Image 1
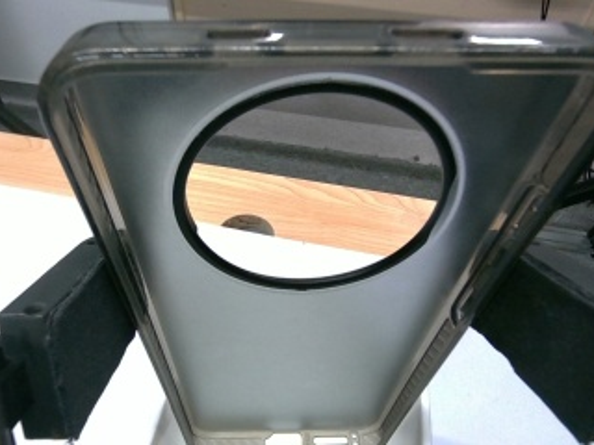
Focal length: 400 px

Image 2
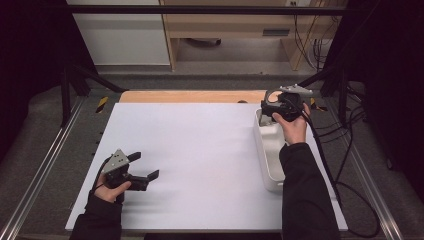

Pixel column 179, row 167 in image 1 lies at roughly 6.0 cm from the camera.
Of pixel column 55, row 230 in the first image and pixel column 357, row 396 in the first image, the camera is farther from pixel column 55, row 230 in the first image.
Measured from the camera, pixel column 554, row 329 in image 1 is 7.5 cm away.
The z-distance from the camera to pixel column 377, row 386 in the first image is 12.0 cm.
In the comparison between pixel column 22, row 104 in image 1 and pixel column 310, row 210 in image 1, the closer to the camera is pixel column 310, row 210 in image 1.
